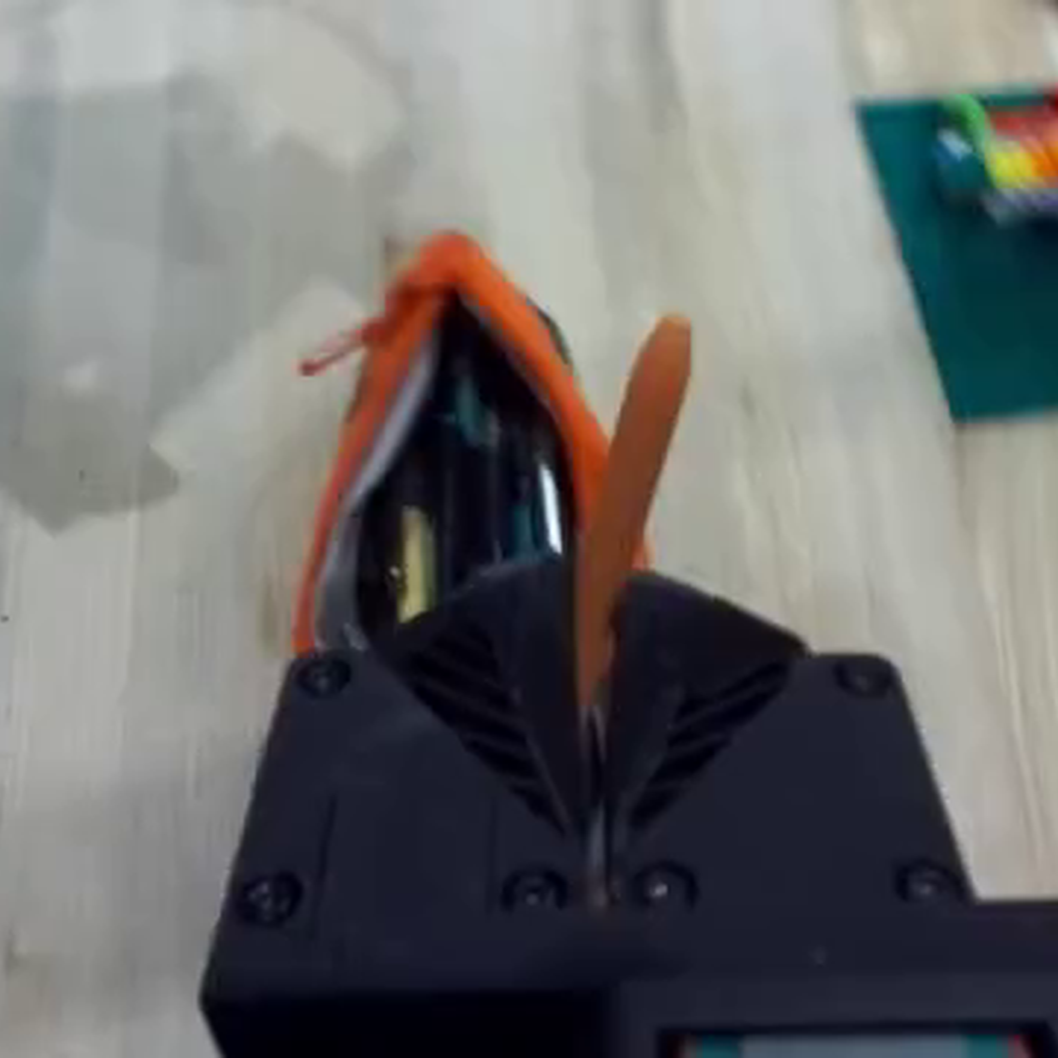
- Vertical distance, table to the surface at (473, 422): 0.087 meters.
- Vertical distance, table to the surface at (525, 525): 0.074 meters.
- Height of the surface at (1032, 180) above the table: 0.069 meters.
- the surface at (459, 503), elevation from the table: 0.089 meters.
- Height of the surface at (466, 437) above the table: 0.088 meters.
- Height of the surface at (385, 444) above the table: 0.095 meters.
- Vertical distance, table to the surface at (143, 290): 0.000 meters.
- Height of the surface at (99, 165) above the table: 0.000 meters.
